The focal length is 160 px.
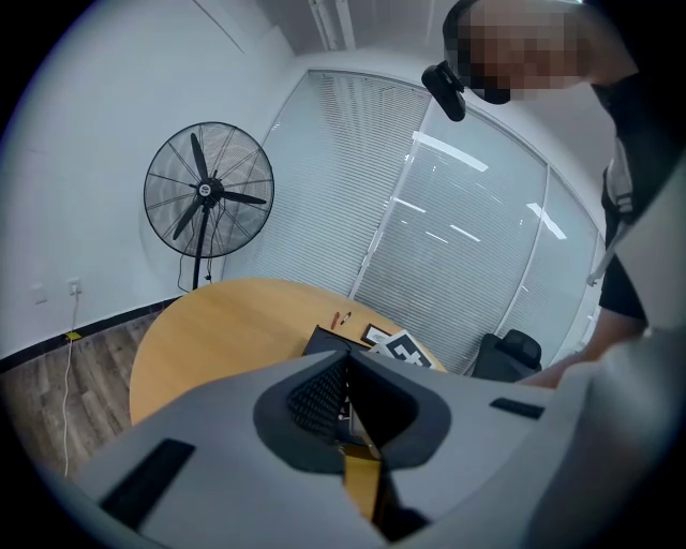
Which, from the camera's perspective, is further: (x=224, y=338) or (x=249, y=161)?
(x=249, y=161)

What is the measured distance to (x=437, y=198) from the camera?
869 mm

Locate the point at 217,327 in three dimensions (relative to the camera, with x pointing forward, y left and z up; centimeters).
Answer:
(33.2, 32.1, -13.8)

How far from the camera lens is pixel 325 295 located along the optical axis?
2.792ft

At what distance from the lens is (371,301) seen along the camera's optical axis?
3.351 ft

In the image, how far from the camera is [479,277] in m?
0.884

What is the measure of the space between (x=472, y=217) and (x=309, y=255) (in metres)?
1.090

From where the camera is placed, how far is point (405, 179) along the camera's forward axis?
88.3 centimetres

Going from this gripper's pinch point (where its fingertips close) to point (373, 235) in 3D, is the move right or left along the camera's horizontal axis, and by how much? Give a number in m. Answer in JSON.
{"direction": "right", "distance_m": 0.166}

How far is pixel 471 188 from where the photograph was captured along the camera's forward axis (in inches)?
32.21

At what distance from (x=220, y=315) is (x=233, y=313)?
39 millimetres

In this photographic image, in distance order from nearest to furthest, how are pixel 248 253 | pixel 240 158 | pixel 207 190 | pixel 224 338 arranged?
pixel 224 338 → pixel 207 190 → pixel 240 158 → pixel 248 253

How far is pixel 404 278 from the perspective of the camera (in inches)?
38.12

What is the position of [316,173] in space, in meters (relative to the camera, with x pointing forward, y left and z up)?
(0.965, 0.188, 0.660)

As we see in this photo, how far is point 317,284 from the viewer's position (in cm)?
106.6

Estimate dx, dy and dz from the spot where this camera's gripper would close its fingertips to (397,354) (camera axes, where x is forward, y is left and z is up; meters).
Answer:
(0.048, -0.048, -0.034)

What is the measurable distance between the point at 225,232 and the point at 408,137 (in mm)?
1320

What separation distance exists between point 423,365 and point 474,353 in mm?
1284

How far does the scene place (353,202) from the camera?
95.8cm

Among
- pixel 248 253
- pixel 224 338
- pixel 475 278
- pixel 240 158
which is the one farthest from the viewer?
pixel 248 253

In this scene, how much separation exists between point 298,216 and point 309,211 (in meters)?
0.080

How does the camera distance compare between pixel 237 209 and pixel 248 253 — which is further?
pixel 248 253

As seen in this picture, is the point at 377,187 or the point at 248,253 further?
the point at 248,253

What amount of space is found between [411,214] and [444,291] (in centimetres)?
52.4

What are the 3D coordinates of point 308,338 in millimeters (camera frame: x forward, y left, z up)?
(465, 112, -199)

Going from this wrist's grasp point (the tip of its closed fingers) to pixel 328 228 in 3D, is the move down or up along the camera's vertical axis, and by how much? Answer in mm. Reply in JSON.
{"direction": "up", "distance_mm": 333}

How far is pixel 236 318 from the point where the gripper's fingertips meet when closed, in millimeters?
431
